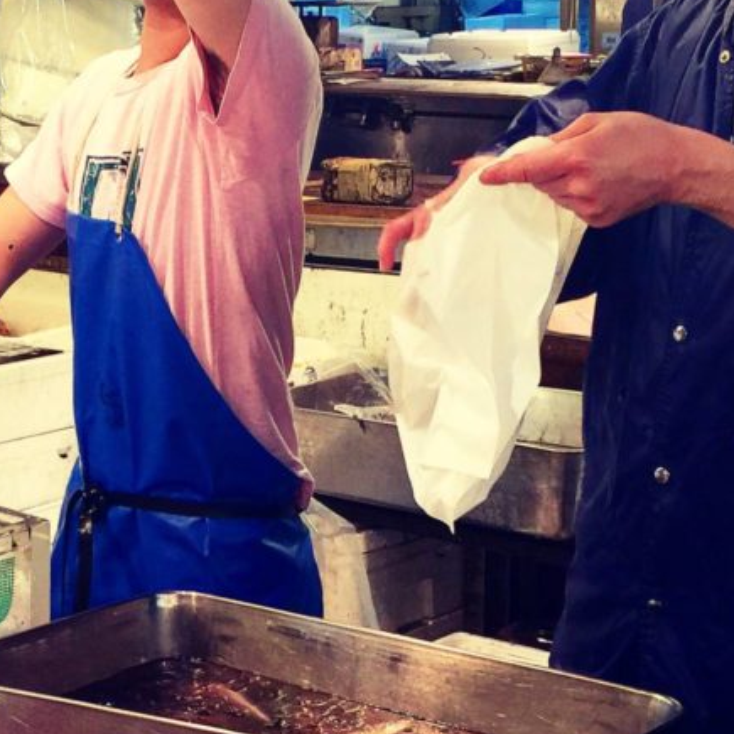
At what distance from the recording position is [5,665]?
2.28 m

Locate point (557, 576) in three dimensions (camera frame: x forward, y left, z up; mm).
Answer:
(4674, -516, -572)

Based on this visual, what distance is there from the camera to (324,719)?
2.35 m

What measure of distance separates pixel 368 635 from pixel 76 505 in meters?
0.69

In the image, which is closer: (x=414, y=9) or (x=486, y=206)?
(x=486, y=206)

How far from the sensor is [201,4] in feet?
8.23

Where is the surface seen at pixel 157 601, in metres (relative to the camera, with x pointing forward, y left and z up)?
(2.50, 0.32, -0.35)

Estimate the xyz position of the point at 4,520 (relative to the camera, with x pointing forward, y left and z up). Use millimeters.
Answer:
(3120, 688, -293)

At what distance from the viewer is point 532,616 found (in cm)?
470

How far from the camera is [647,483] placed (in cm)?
262

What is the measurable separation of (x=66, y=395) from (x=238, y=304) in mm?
1997

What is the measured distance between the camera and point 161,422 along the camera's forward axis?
2.77 m

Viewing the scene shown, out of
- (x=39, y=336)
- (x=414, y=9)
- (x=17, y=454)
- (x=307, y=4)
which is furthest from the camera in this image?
(x=414, y=9)

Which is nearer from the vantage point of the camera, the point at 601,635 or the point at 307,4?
the point at 601,635

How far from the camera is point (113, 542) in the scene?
9.30 ft

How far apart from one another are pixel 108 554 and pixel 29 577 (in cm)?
36

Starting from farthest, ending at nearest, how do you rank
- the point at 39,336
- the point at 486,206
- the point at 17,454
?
the point at 39,336
the point at 17,454
the point at 486,206

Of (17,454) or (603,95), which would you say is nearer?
(603,95)

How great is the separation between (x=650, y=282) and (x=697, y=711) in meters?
0.65

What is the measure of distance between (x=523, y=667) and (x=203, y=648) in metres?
0.51

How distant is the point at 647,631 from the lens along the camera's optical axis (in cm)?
263

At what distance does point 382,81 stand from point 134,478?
30.6 feet

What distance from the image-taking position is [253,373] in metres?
2.79
